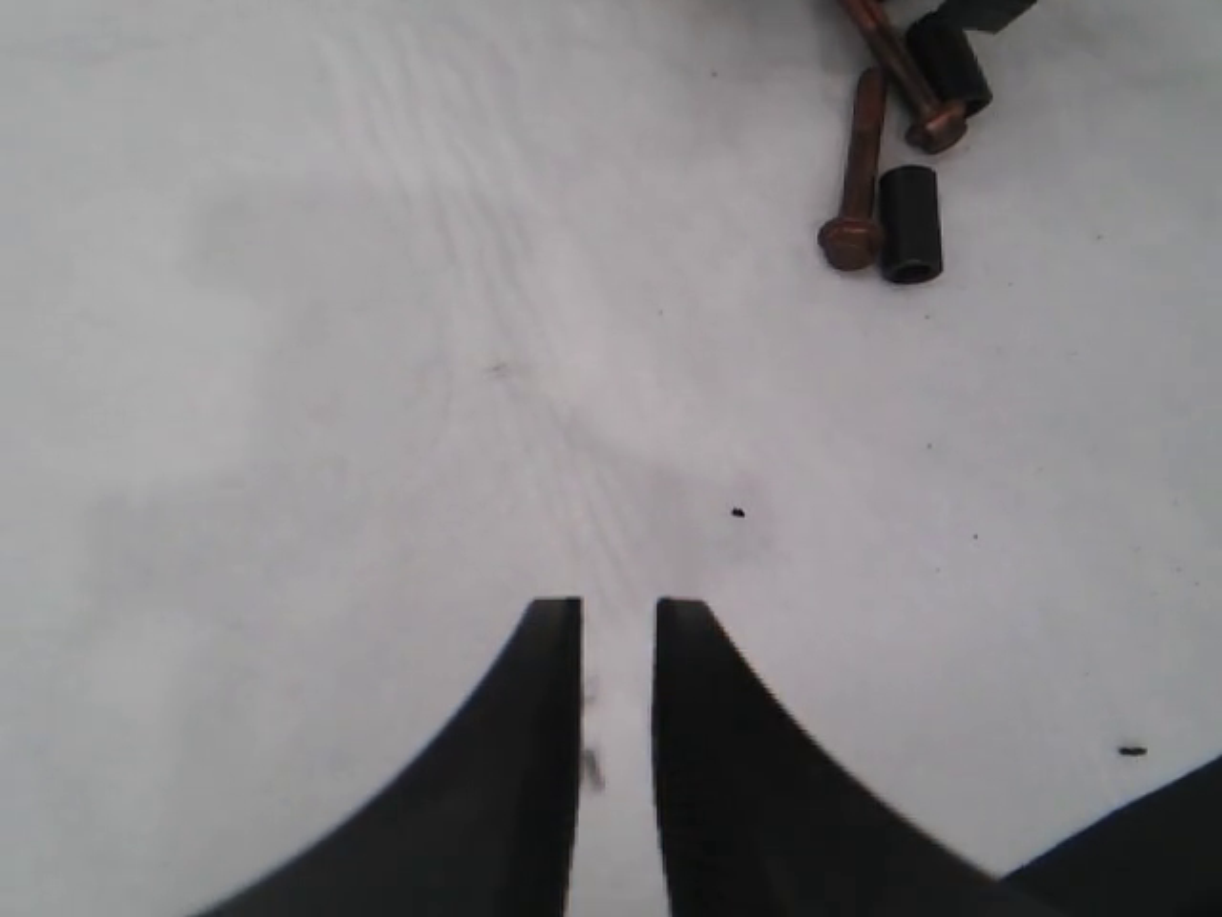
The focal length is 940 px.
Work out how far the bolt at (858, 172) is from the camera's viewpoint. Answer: The camera is 0.316 m from the bolt at (858, 172).
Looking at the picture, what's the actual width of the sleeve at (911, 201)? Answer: About 0.018 m across.
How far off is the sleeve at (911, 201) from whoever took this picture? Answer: It's roughly 0.307 m from the lens.
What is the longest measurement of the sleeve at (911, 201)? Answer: It's 0.038 m long.
